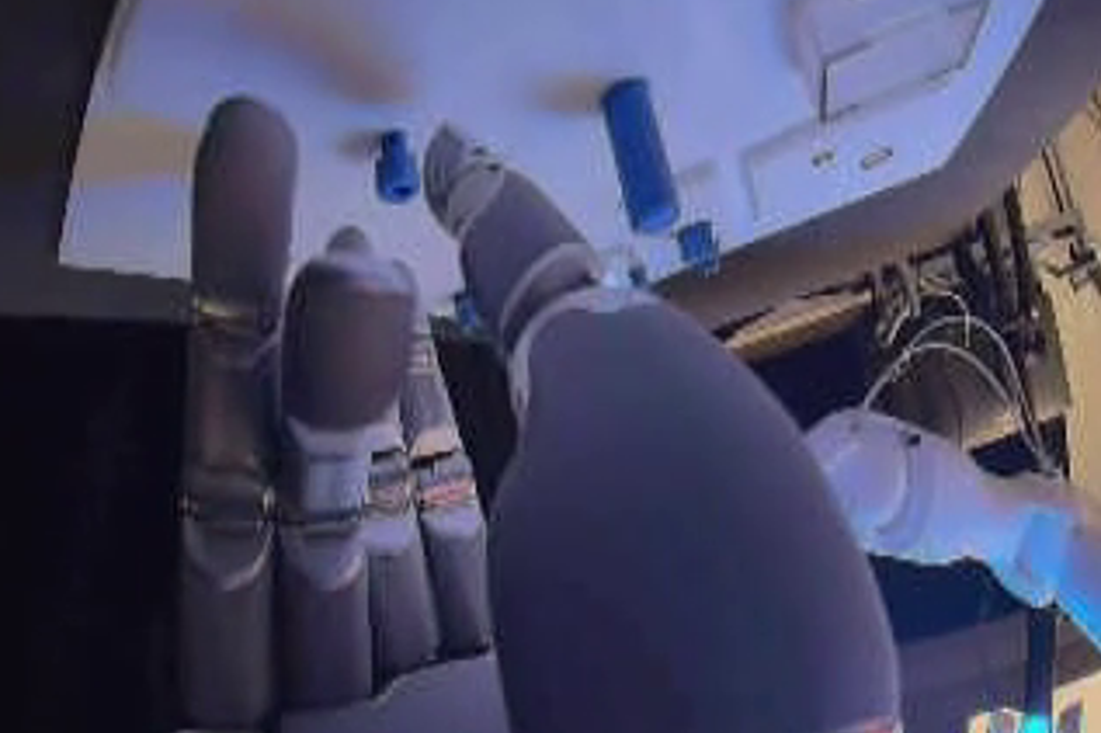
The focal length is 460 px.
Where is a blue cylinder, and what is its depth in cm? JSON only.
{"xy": [644, 171], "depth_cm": 12.4}
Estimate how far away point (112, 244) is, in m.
0.136
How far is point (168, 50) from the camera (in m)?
0.081
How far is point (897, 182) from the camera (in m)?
0.272
